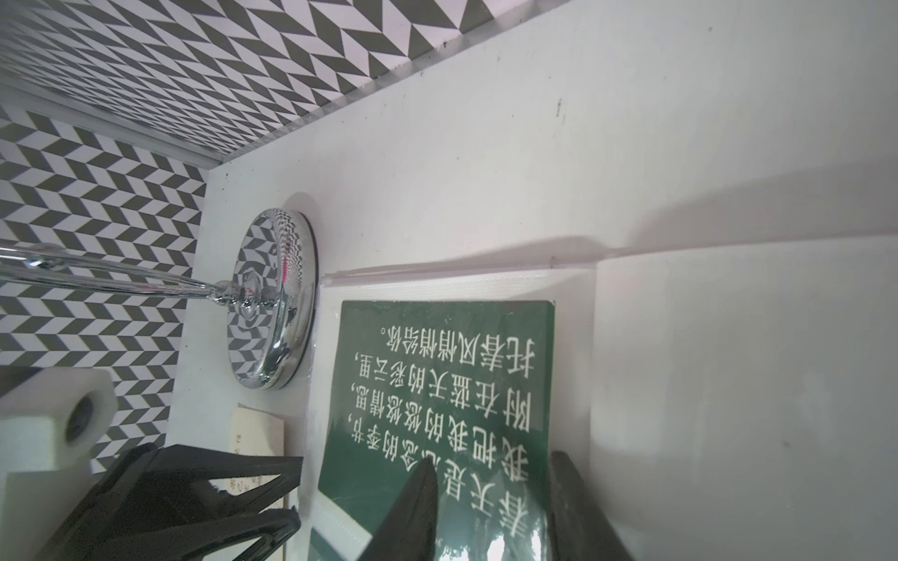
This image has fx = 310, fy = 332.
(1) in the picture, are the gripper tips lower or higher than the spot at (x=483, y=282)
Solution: Lower
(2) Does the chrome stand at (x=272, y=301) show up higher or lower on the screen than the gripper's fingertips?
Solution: Higher
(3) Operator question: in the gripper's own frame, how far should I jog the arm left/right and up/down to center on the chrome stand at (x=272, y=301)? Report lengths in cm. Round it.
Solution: 16 cm left; 4 cm down
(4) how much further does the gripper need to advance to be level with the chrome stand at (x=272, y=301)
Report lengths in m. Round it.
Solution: About 0.16 m
